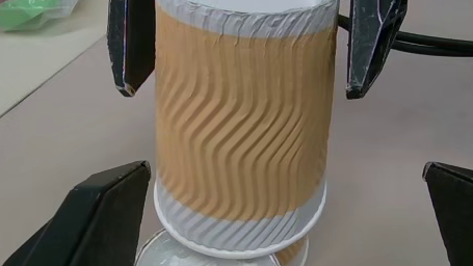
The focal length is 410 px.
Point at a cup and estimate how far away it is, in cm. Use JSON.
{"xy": [246, 16], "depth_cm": 9.2}
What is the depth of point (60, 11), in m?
0.399
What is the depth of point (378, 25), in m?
0.100
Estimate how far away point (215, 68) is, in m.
0.099
